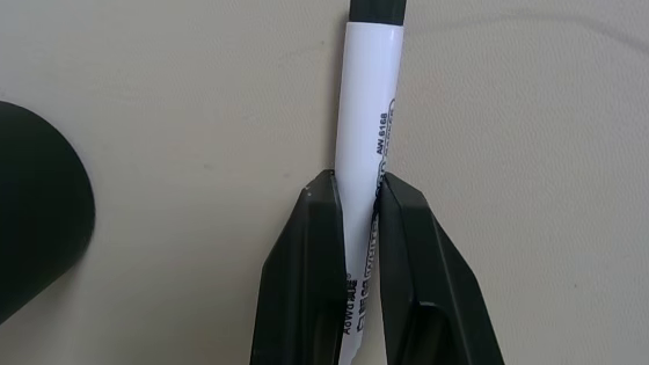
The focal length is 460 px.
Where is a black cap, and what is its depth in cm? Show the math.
Pixel: (373, 6)
Edges: (350, 4), (405, 9)
Span in the image = √((405 − 350)² + (9 − 4)²) = 55 px
Physical span ≈ 1.3 cm
Distance from the camera = focal length × physical span / span in the image = 460 × 1.3 / 55 = 10.9 cm
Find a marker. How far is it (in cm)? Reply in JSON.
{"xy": [373, 46], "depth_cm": 10.8}
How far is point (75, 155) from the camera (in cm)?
14.3
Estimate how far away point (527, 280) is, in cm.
13.4
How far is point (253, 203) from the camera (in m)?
0.14
